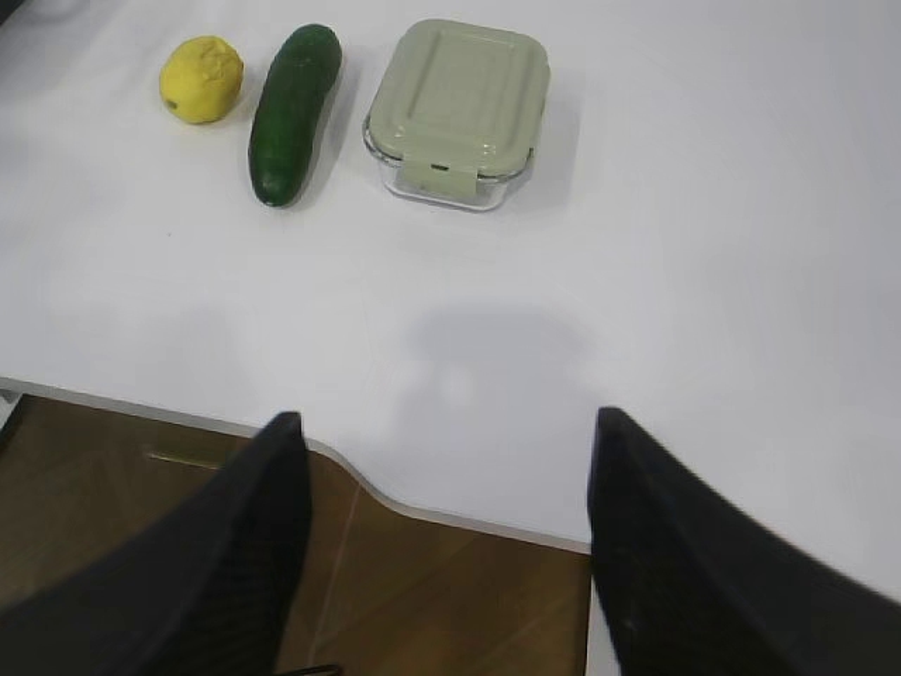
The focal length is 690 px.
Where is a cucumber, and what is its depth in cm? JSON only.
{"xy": [304, 66], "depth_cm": 48.1}
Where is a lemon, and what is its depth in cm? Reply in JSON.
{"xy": [202, 73], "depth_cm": 47.0}
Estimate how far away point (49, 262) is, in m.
0.420
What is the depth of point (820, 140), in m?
0.527
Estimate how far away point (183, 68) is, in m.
0.467
